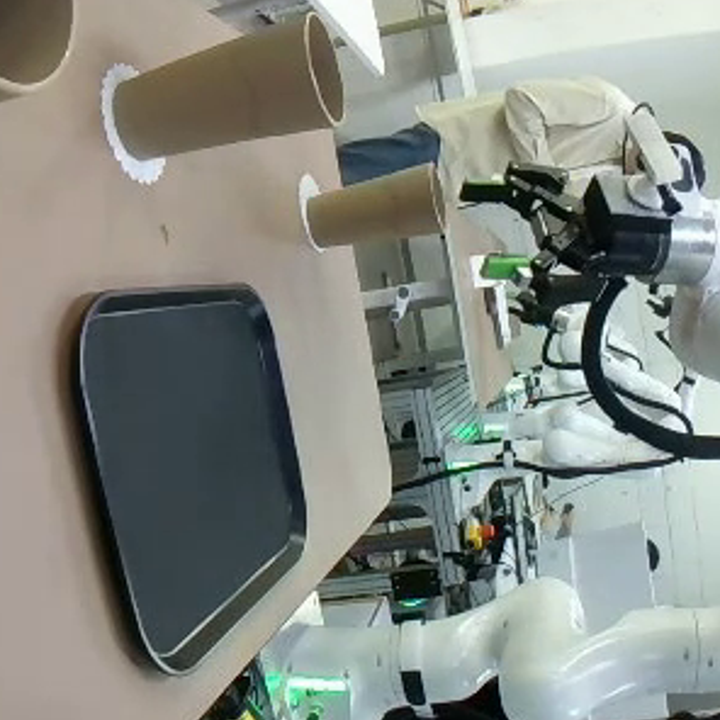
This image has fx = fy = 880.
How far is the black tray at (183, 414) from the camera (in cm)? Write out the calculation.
True size ~ 26.1 cm
Edges: (162, 291), (224, 630)
Size in the image = sqrt((224 - 162)**2 + (630 - 291)**2) = 345 px
Distance from the camera = focal length * true size / size in the image = 880 * 26.1 / 345 = 66.6 cm
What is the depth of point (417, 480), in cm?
245.2
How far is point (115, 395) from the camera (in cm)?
55.6
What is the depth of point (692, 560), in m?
5.139
